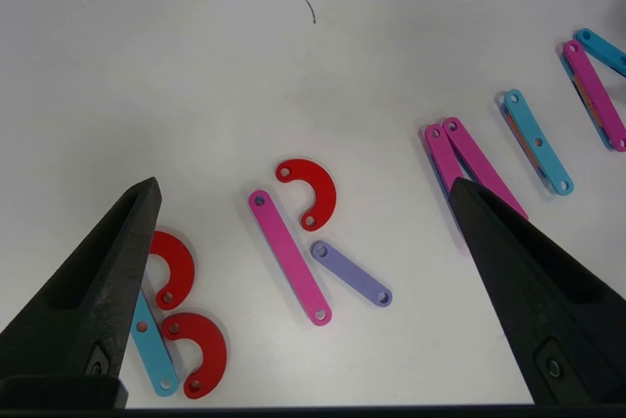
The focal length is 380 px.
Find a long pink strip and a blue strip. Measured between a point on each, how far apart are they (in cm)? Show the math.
Long pink strip: at (466, 147), depth ≈ 36.3 cm
Blue strip: at (559, 179), depth ≈ 37.1 cm
Difference across the image ≈ 10.3 cm
Depth difference = 37.1 - 36.3 = 0.8 cm
Straight-line distance = √(difference across the image² + depth difference²) = √(10.3² + 0.8²) = 10.3 cm
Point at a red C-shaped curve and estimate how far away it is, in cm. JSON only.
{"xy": [298, 169], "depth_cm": 35.0}
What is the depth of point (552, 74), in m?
0.398
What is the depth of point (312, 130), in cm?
35.9
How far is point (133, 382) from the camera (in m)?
0.313
